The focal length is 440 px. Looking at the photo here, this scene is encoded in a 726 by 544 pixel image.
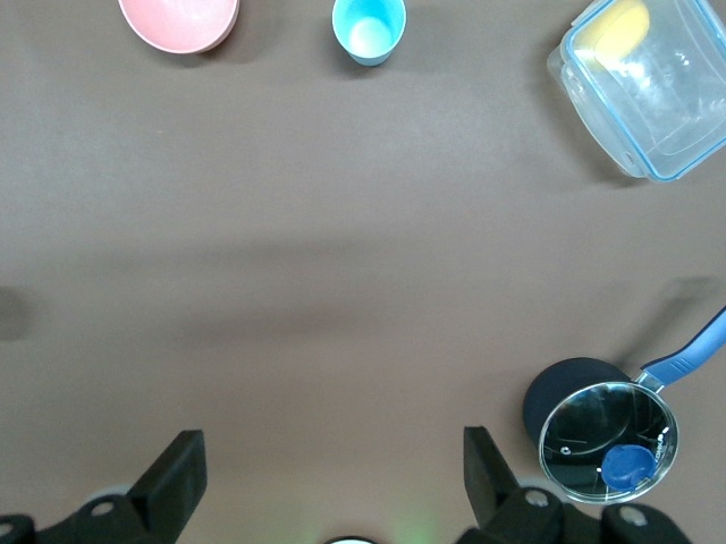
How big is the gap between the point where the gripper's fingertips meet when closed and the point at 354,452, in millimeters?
537

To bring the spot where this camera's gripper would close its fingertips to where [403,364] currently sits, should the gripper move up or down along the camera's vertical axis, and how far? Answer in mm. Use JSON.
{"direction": "down", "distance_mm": 69}

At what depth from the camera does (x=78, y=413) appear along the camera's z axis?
661mm

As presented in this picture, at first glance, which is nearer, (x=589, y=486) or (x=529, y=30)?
(x=529, y=30)

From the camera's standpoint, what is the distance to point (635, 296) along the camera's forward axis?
0.59 meters

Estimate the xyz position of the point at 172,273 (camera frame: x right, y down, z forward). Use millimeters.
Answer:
(-267, 0, 607)

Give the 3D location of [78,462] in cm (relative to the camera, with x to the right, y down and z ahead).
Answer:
(-45.0, 29.7, 68.1)

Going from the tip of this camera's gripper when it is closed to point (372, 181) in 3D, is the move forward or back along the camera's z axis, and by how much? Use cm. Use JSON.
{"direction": "forward", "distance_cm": 40.6}

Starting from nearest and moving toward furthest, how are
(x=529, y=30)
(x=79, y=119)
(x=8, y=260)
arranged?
(x=529, y=30)
(x=79, y=119)
(x=8, y=260)

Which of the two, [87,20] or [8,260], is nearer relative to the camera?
[87,20]

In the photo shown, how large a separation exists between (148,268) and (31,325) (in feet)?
0.67

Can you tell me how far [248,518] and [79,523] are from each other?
27.21 inches

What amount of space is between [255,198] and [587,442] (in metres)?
0.55

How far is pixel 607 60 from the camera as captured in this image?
18.72 inches

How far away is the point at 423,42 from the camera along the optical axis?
0.53 metres

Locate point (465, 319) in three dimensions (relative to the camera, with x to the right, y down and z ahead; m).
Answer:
(0.138, 0.062, 0.606)

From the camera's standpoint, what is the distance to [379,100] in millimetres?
547

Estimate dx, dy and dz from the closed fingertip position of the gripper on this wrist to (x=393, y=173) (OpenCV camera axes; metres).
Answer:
(0.046, -0.189, 0.403)

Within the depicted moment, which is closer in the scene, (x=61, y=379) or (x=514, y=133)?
(x=514, y=133)

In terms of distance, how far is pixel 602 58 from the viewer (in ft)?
1.56

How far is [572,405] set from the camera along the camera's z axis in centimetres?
56.7

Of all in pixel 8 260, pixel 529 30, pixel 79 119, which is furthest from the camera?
pixel 8 260

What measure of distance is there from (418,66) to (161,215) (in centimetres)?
38.7

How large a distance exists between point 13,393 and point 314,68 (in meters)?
0.65

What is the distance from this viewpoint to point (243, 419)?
65.3 centimetres

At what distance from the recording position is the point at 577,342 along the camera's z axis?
0.61m

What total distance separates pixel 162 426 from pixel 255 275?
284mm
